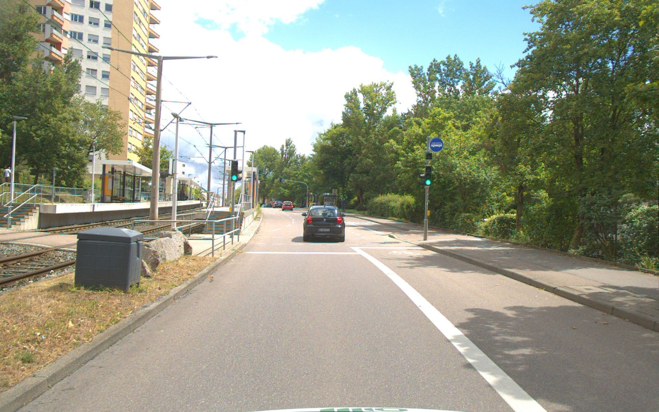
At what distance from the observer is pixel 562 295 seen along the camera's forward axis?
9.55 metres

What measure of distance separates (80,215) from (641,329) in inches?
1211

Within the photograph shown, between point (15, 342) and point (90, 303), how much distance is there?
74.9 inches

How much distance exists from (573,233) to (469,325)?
12.3 metres

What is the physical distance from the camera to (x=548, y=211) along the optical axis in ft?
60.0

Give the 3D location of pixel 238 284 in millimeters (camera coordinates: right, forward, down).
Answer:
(-1805, 10396, 1471)

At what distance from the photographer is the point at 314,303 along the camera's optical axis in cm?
871

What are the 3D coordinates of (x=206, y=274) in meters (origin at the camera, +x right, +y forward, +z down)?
(-2.59, 11.14, 1.37)

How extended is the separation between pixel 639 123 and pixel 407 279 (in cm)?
810

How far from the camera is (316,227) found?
2142 centimetres

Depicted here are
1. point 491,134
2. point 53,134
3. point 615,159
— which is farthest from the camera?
point 53,134

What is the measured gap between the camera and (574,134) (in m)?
17.5

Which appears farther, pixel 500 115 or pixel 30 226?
pixel 30 226

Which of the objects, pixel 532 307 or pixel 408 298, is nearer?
pixel 532 307

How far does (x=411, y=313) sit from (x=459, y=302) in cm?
124

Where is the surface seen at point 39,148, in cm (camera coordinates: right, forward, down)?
(-2732, 5131, -482)

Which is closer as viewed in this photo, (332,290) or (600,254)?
(332,290)

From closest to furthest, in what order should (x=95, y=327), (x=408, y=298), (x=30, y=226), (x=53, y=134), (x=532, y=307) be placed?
(x=95, y=327)
(x=532, y=307)
(x=408, y=298)
(x=30, y=226)
(x=53, y=134)

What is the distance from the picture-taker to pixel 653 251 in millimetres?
13346

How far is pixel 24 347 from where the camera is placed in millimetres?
5029

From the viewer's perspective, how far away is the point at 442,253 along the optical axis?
1794cm

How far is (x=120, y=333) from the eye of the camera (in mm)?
6106

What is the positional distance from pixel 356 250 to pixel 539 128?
676 cm
